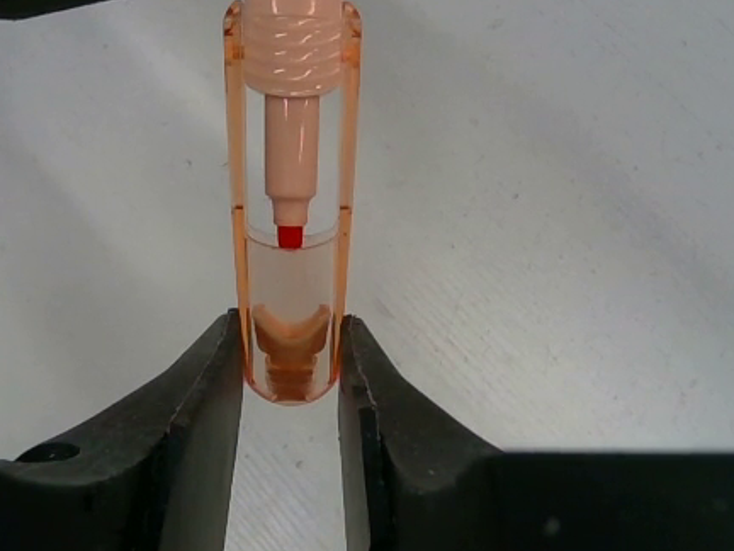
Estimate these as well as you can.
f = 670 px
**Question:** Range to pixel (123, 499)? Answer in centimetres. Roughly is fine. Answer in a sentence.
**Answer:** Along the camera's viewing axis, pixel (123, 499) is 6 cm out.

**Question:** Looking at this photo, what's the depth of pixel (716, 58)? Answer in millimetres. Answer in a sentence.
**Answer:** The z-distance from the camera to pixel (716, 58) is 333 mm.

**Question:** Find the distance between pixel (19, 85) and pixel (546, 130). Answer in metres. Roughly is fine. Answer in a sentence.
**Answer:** The direct distance between pixel (19, 85) and pixel (546, 130) works out to 0.27 m.

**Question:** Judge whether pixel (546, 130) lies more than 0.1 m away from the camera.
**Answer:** yes

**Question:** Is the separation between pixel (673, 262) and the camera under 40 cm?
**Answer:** yes

